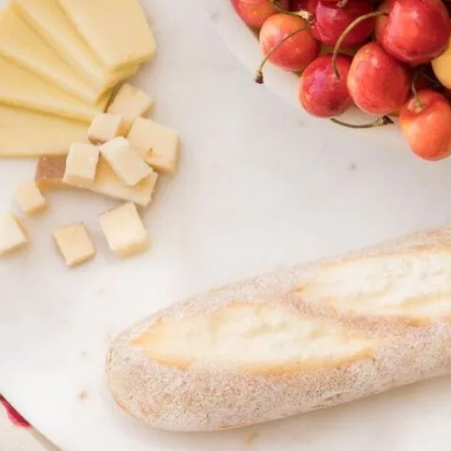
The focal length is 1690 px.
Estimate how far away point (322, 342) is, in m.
0.666
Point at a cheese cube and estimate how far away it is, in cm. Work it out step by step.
Position in the image: (154, 143)
Opposite edges: (134, 119), (175, 165)
Size in the image = √((175 − 134)² + (165 − 119)²) = 62 px
Real size ≈ 2.5 cm
Distance = focal length × real size / size in the image = 1690 × 2.5 / 62 = 68.1 cm
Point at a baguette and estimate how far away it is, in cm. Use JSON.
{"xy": [442, 297], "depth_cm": 66.7}
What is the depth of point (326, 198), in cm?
69.5
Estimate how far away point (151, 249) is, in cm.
69.7
